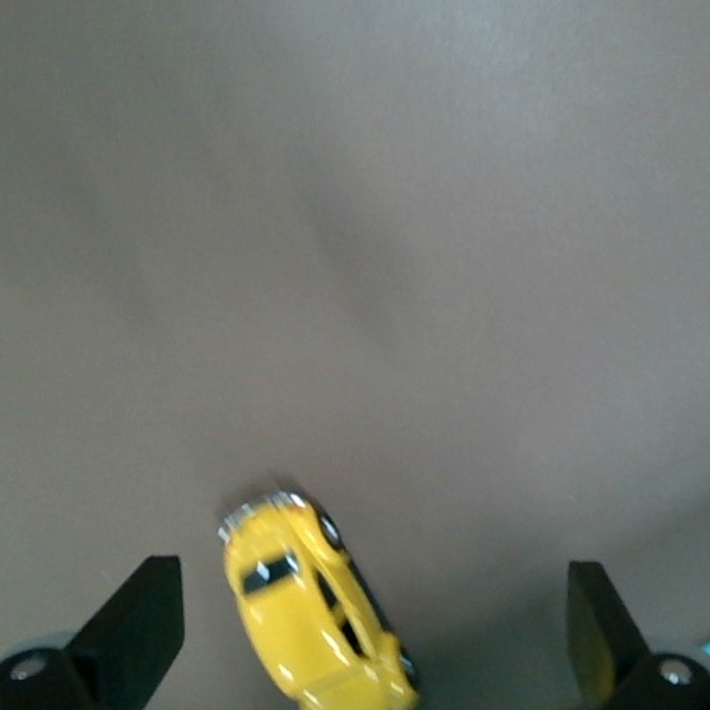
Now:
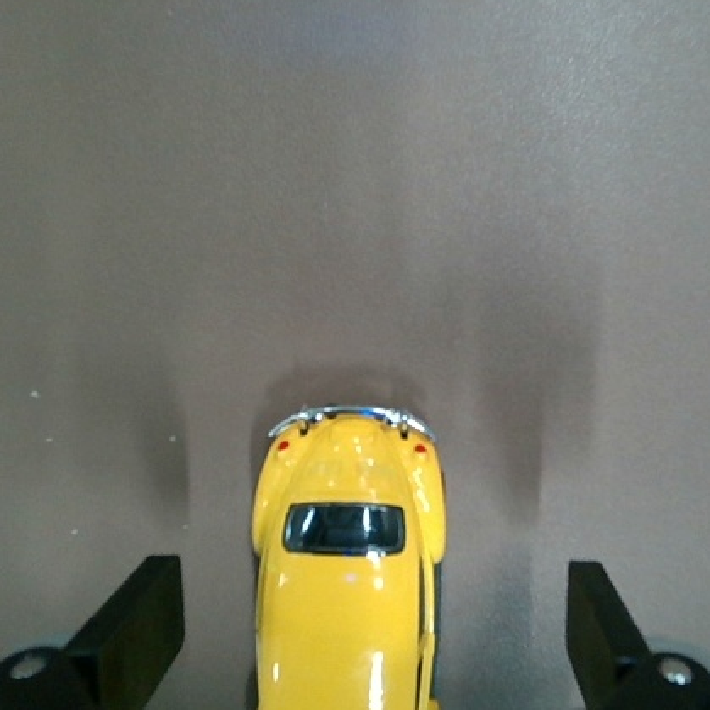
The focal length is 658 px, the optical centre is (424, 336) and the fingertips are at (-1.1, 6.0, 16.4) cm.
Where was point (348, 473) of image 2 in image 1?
[266, 539]
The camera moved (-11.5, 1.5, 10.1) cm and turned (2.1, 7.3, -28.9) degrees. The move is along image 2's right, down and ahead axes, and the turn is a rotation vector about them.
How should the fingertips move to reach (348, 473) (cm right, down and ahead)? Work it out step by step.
Same point in image 1: (266, 539)
Lens distortion: small
With the camera's turn undone = (266, 539) rotated by (-2.1, -7.3, 28.9) degrees = (84, 446)
Shift in x = 84 - 348 = -264 px
Pixels from centre = 84 - 424 = -340 px
Depth = (focal length * move right - pixels from centre * move ahead) / shift = (658 * (-11.5) - (-340) * 10.1) / (-264) = (-7567 - (-3434)) / (-264) = -4133 / (-264) = 15.7 cm
Right of the camera = (x - centre x) * depth / focal length = (348 - 424) * 15.7 / 658 = -1.8 cm
Down from the camera = (y - centre y) * depth / focal length = (473 - 336) * 15.7 / 658 = 3.3 cm
From the fingertips = (right, down, depth) - fingertips = (-1.8, 3.3, 15.7) - (-1.1, 6.0, 16.4) = (-0.7, -2.7, -0.7) cm
Is that point where the fingertips would close? no
